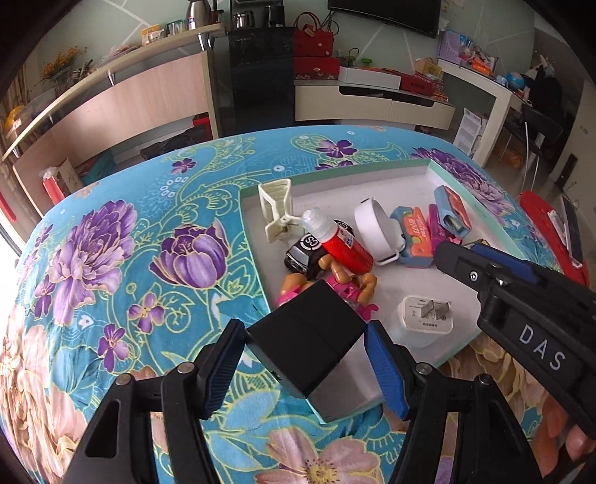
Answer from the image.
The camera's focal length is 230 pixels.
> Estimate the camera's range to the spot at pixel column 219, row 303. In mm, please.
185 mm
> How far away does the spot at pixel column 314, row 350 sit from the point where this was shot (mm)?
97 mm
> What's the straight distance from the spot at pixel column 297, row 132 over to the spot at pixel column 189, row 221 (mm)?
246 mm
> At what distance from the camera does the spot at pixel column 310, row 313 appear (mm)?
108 mm
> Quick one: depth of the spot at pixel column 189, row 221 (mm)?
243 mm
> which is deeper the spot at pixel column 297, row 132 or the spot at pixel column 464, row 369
The spot at pixel column 297, row 132
